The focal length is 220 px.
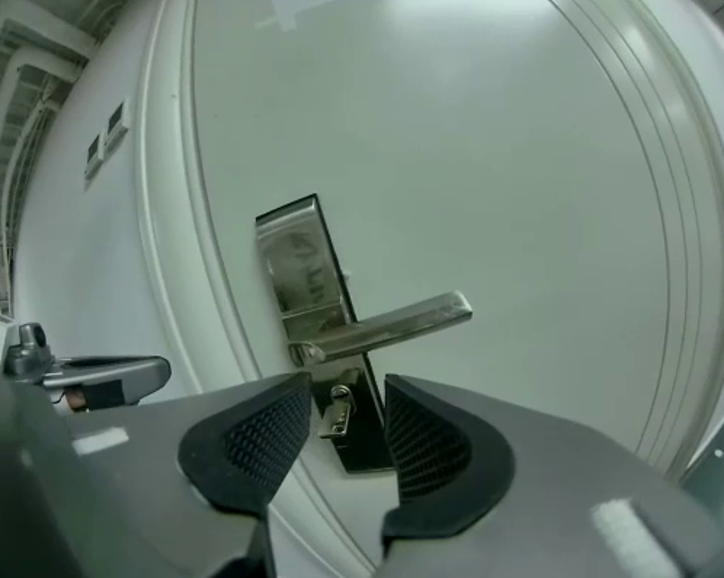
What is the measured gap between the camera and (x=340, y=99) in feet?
0.554

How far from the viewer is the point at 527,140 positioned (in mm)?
155

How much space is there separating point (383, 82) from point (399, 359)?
0.268 m

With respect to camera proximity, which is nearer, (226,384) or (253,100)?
(253,100)

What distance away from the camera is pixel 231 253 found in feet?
0.677

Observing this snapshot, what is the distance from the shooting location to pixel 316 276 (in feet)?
0.618

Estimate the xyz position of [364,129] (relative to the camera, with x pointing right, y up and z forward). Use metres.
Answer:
(0.004, 0.145, 0.172)

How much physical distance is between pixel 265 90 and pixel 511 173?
0.266m

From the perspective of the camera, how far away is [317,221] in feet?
0.597

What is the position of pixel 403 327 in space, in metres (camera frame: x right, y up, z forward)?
(0.027, -0.025, 0.142)

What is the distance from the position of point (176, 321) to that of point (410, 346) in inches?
10.58

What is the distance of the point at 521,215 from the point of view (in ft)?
0.552

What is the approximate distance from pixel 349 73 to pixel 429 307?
23.4 centimetres

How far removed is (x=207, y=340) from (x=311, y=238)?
176 mm

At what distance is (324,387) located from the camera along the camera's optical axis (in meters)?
0.206

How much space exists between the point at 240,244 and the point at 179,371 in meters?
0.222

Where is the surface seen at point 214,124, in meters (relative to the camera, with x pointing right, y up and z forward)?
(-0.172, 0.194, 0.186)

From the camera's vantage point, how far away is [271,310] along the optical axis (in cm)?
21.0

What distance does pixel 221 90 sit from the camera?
0.177 meters

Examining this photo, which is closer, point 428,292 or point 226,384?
point 428,292

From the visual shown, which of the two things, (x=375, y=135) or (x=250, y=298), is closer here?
(x=375, y=135)
